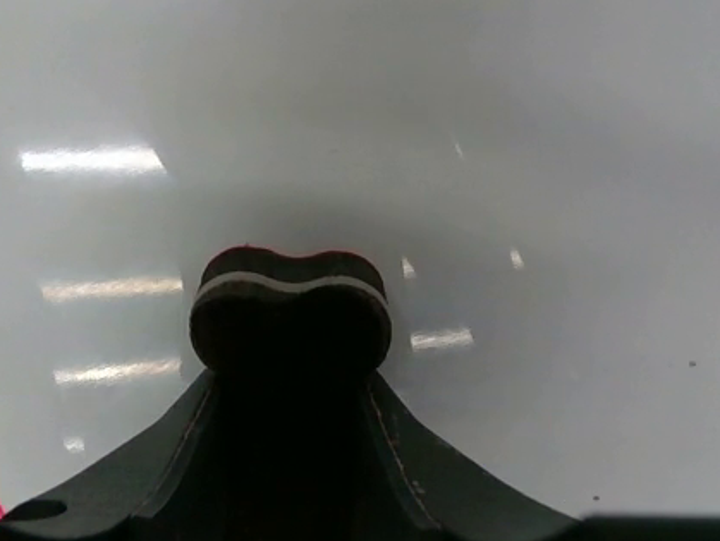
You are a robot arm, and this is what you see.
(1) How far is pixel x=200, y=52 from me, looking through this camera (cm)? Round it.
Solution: That's 12 centimetres.
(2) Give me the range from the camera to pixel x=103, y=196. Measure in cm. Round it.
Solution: That's 13 centimetres.
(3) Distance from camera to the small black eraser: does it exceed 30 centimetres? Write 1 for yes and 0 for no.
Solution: 0
